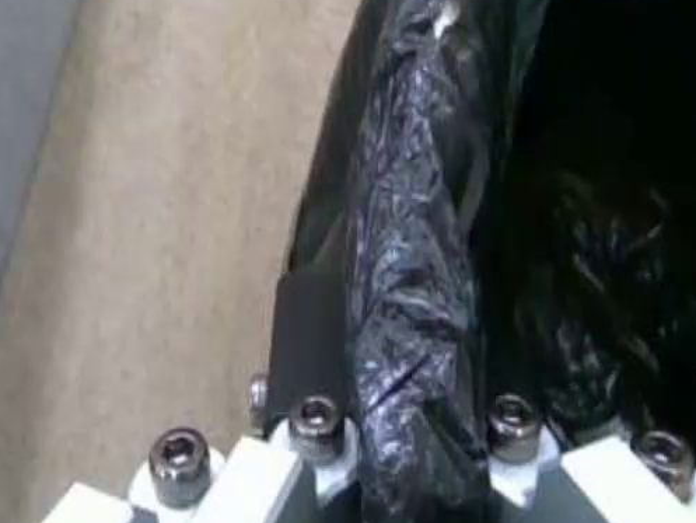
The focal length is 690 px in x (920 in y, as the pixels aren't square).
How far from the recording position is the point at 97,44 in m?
0.595

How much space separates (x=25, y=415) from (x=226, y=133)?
0.219m

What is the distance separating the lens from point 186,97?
55.9 cm

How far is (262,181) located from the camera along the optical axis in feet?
1.710

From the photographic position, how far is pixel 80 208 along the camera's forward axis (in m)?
0.544

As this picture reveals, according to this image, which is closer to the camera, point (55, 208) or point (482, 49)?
point (482, 49)

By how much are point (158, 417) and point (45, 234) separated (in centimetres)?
16.2

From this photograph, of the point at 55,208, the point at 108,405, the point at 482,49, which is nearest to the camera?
the point at 482,49

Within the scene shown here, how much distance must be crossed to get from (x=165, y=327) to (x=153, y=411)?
0.155ft

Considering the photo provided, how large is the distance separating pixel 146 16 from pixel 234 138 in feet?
0.454

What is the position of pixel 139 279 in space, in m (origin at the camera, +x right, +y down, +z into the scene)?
(-0.159, 0.010, 0.513)

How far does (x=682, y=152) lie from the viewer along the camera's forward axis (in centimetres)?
21.9

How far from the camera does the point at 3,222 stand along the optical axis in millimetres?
526

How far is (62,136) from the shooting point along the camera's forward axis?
570 mm

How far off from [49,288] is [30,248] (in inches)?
1.41

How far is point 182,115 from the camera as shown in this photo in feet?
1.817

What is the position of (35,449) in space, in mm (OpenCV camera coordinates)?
(-225, 102, 484)

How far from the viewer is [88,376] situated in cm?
49.5

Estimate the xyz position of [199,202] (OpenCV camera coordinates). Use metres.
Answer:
(-0.115, -0.034, 0.525)

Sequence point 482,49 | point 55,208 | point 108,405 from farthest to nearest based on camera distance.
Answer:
point 55,208 → point 108,405 → point 482,49

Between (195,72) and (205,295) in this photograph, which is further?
(195,72)

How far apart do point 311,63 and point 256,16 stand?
6.6cm

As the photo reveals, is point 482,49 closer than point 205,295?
Yes
